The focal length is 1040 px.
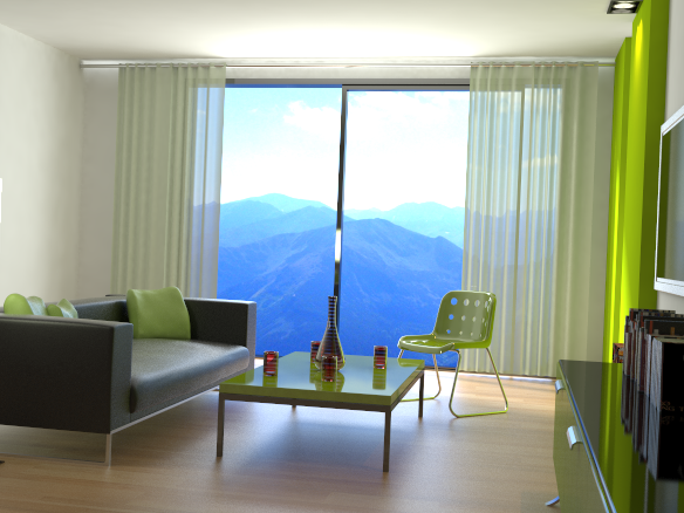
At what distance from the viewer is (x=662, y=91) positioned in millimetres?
6201

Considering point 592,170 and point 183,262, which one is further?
point 183,262

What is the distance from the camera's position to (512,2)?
22.4 feet

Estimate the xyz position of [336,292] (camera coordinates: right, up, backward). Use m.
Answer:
(-0.05, -0.31, -9.09)

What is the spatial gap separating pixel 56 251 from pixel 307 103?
6906 millimetres

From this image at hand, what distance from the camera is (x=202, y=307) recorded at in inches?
269

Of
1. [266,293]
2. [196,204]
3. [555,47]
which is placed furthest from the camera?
[266,293]

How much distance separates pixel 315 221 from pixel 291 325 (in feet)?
5.10

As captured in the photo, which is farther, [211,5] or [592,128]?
[592,128]

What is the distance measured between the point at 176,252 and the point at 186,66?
1.66 meters

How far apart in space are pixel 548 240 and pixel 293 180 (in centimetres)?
709

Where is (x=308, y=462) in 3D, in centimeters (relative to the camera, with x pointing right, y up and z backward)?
(-16, -96, -485)

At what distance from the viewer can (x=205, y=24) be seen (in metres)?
7.68

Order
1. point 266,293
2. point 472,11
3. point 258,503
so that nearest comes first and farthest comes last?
1. point 258,503
2. point 472,11
3. point 266,293

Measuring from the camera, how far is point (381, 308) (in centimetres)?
1521

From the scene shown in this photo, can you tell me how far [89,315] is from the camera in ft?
20.0

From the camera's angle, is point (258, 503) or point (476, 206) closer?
point (258, 503)

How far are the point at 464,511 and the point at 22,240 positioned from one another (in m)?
5.39

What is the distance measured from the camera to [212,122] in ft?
29.9

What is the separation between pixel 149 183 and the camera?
9.24 meters

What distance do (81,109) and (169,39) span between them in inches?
60.6

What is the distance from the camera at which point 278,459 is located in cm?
487

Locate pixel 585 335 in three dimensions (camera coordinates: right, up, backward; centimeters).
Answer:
(195, -64, -856)
